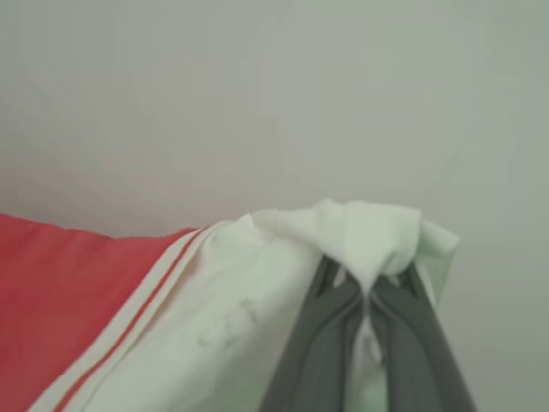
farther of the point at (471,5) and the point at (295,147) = point at (295,147)
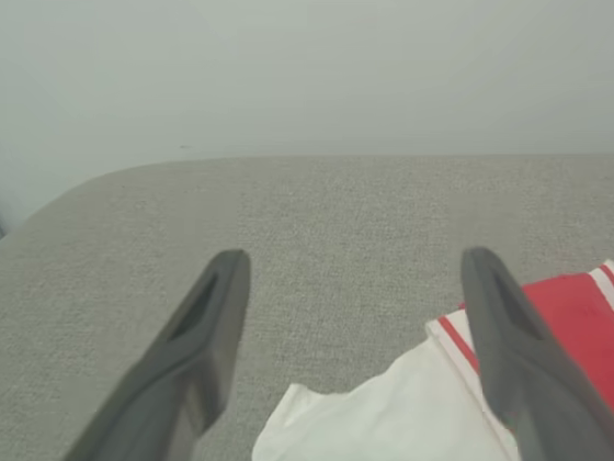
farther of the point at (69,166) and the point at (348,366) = point at (69,166)
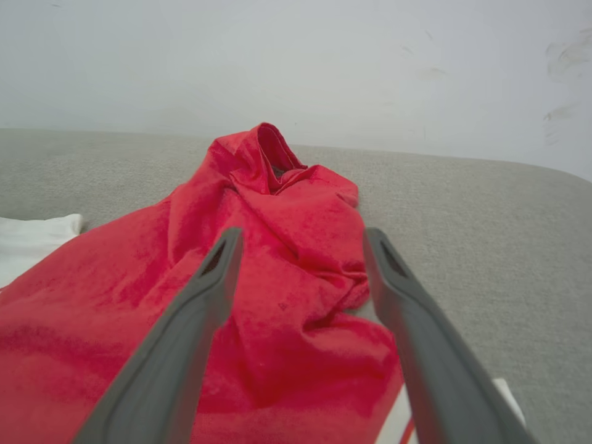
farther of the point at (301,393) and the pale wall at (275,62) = pale wall at (275,62)
